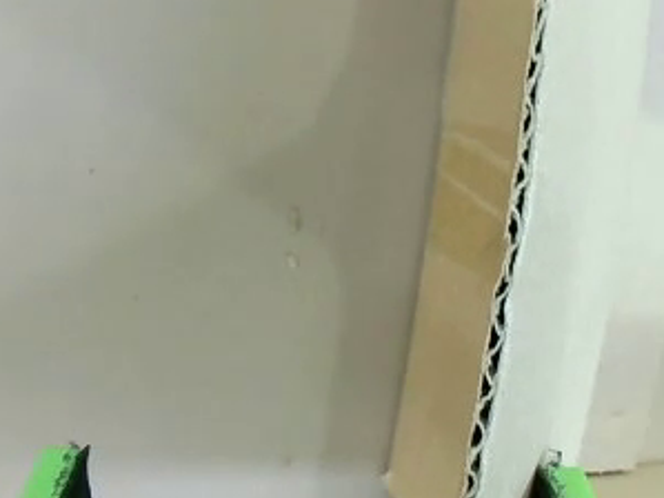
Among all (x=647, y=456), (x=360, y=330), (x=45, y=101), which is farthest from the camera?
(x=647, y=456)

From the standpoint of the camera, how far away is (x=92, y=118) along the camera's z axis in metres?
0.252

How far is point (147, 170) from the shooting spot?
0.859 ft

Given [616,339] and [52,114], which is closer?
[52,114]

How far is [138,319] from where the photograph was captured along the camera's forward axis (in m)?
0.269

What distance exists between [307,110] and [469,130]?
0.058 meters

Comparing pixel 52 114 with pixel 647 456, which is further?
pixel 647 456

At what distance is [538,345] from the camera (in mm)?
136

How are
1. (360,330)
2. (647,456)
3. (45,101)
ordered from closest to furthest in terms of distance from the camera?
(45,101), (360,330), (647,456)

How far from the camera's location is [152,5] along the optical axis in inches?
9.96

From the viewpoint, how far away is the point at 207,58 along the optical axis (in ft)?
0.861

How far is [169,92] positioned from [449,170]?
0.104m

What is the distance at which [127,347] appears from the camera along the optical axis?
26.9 centimetres

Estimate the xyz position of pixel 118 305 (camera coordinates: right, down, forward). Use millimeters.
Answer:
(-72, 19, 266)

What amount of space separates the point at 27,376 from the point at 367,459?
0.135 metres

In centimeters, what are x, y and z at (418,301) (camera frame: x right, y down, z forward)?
(3.3, 2.0, 30.4)

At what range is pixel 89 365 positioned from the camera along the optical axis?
265 millimetres

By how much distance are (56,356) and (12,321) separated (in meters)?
0.020

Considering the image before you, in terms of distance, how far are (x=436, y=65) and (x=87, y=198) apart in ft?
0.442

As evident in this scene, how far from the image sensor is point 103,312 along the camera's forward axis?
0.264m

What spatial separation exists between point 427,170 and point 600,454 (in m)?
0.152

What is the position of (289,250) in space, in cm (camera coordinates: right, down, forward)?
(-1.5, 0.0, 28.4)
